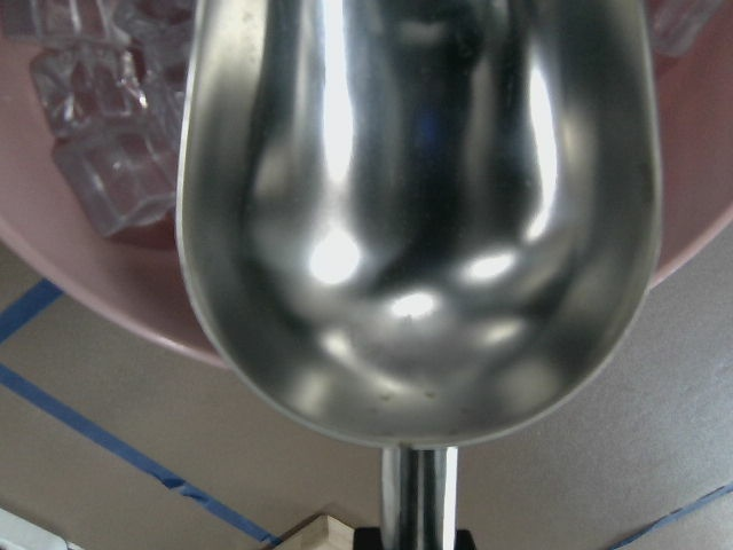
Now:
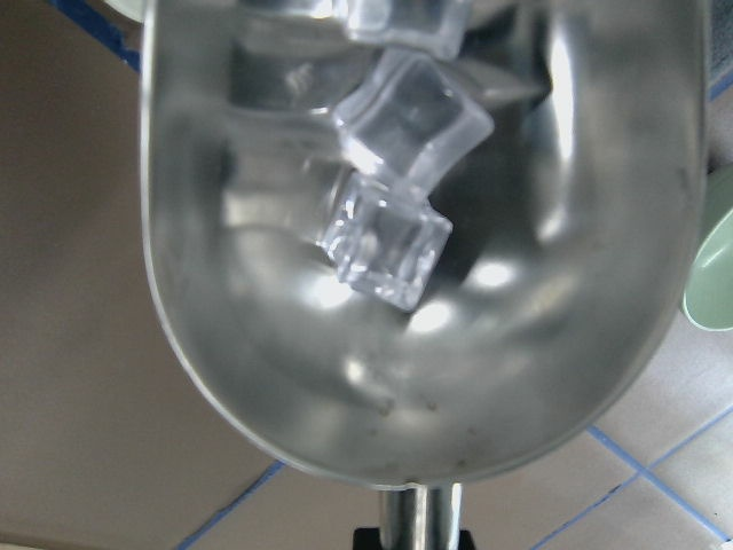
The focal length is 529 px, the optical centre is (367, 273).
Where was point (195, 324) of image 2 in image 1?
moved
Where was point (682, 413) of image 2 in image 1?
out of view
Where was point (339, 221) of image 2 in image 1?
out of view
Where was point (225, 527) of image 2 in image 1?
out of view
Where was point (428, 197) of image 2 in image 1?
out of view
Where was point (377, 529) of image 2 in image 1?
on the gripper
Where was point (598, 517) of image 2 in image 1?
out of view
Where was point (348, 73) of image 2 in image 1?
out of view
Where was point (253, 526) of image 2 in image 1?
out of view
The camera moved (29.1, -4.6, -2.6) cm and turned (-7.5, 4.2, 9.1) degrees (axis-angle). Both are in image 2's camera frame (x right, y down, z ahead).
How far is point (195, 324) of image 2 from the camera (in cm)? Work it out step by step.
Match in image 1: it moved, so can't triangulate
Depth by eye ≈ 11.9 cm
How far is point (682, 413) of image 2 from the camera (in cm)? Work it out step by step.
Match in image 1: out of view, so can't triangulate
Depth by eye ≈ 56.8 cm
